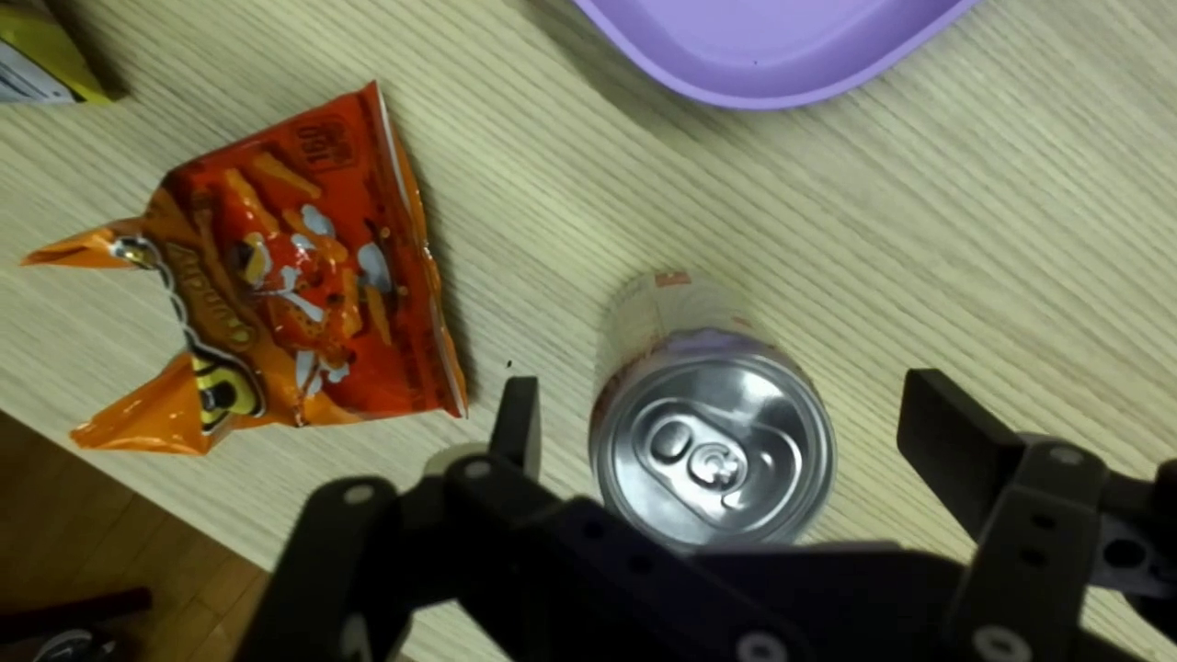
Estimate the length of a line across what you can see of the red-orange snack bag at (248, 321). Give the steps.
Actual span ≈ 8.2 cm
Endpoints: (200, 156), (278, 424)
Apparent span = √((278 - 200)² + (424 - 156)²) = 279 px
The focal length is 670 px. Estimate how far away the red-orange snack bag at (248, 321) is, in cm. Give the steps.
Depth = focal length · actual span / apparent span = 670 · 8.2 / 279 = 19.7 cm
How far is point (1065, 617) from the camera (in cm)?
7.5
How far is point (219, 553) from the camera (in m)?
1.123
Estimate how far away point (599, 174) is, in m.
0.240
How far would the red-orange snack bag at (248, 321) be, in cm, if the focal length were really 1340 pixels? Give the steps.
Depth = focal length · actual span / apparent span = 1340 · 8.2 / 279 = 39.4 cm
